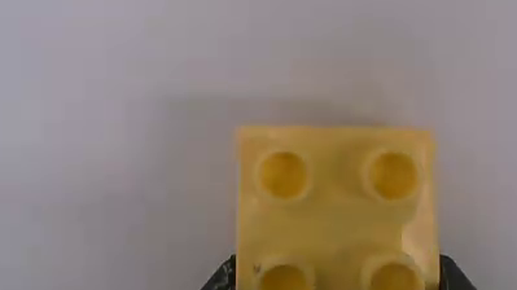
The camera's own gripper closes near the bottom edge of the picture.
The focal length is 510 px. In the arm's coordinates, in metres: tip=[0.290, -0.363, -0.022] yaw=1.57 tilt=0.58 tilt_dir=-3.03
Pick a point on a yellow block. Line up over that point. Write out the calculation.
Yellow block: at (338, 228)
Spot straight below the gripper: (324, 287)
Error right in the image ≈ 0.003 m
Error up in the image ≈ 0.013 m
Image right, in the arm's axes = (cos(yaw), sin(yaw)) = (cos(1.57), sin(1.57)) = (0.001, 1.000)
Image up, in the arm's axes = (-sin(yaw), cos(yaw)) = (-1.000, 0.001)
Move = error right × image right + error up × image up = 0.003 × (0.001, 1.000) + 0.013 × (-1.000, 0.001) = (-0.013, 0.003) m
Target = tip + move = (0.290, -0.363) + (-0.013, 0.003) = (0.277, -0.360) m
Length of the move = √((-0.013)² + 0.003²) = 0.013 m
Lined up before moving (within 0.02 m)? 0.013 < 0.02, so yes
